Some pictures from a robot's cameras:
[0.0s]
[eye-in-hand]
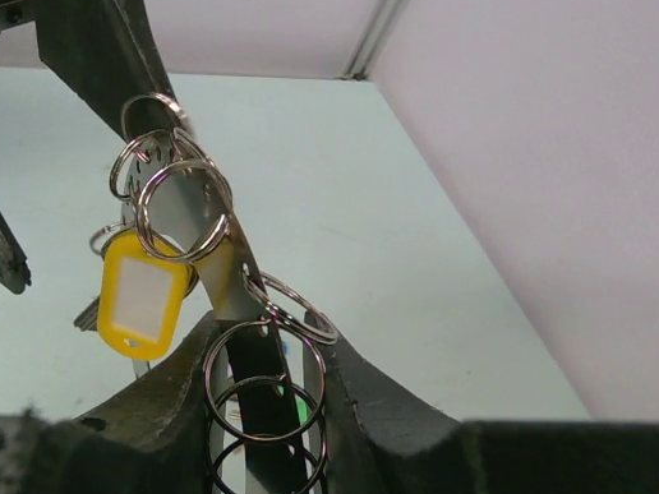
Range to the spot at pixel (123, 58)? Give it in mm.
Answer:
Around 140 millimetres
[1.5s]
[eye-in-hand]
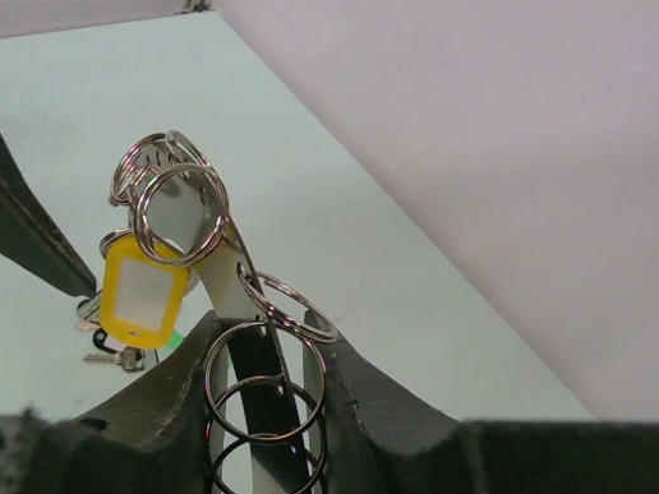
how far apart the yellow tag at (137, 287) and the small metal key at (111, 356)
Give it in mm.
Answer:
Around 359 millimetres
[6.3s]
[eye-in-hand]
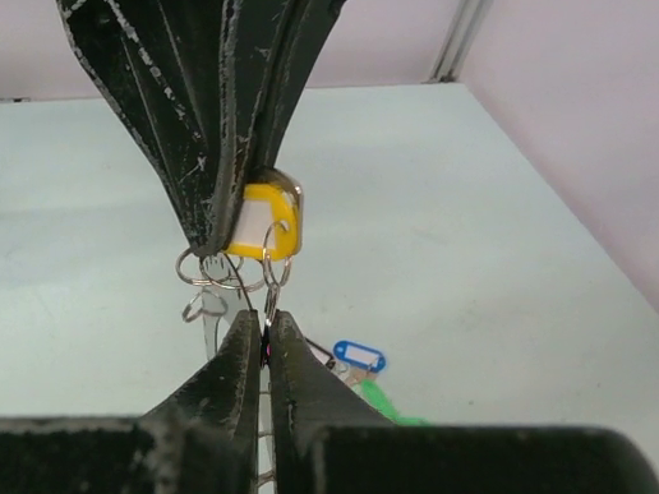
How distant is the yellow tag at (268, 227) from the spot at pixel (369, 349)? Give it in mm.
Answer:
Around 381 millimetres
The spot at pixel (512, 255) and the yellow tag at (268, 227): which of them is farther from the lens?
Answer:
The spot at pixel (512, 255)
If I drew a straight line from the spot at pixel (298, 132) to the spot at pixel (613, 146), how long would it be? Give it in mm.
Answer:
Around 376 millimetres
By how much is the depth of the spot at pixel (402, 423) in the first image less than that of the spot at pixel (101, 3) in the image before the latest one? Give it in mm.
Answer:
708 millimetres
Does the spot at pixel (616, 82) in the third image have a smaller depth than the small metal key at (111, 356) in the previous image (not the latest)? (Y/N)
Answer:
N
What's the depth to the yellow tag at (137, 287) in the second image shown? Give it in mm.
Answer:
Around 143 millimetres
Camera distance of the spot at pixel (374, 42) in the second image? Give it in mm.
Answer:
Around 688 millimetres
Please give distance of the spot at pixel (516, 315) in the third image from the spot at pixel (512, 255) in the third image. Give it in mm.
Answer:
Around 87 millimetres
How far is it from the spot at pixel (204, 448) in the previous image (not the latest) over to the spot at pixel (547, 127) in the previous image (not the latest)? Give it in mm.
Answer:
Around 568 millimetres
